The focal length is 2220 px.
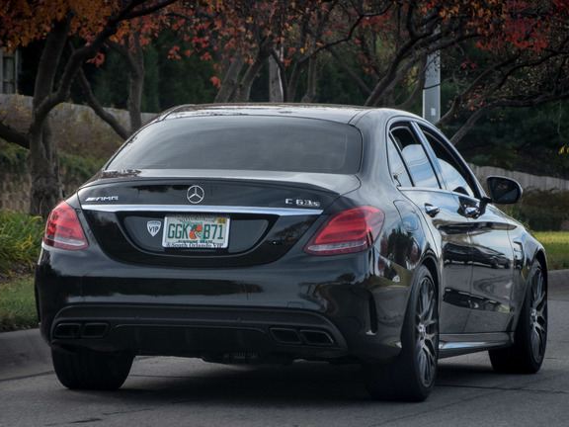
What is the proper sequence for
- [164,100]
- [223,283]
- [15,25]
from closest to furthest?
[223,283] < [15,25] < [164,100]

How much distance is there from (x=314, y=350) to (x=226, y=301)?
0.50m

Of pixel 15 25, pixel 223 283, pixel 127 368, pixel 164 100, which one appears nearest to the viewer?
pixel 223 283

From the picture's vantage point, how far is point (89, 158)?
5043cm

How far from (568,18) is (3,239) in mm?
12778

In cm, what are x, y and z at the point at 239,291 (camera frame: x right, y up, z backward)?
(-21, -37, -1054)

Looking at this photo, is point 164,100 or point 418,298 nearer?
point 418,298

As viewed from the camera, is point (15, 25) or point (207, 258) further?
point (15, 25)

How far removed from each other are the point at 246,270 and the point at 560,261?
22.8m

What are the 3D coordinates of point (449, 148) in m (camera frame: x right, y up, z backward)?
(1.09, 0.43, -14.65)

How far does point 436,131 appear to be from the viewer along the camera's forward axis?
14307mm

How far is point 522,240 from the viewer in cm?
1517

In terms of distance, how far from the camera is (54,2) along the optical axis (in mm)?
23599

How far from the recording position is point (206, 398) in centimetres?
1215

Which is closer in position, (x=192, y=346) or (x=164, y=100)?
(x=192, y=346)

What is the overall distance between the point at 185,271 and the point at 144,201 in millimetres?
521

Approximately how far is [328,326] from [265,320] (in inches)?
11.9

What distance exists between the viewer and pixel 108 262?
35.8ft

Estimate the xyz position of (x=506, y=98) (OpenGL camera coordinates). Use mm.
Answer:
(3910, 2029, -39174)

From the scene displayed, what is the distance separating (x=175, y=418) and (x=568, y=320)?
11638 millimetres

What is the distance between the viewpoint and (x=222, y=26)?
31833 millimetres

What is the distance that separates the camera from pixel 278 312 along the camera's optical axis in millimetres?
10551

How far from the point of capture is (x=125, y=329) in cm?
1088
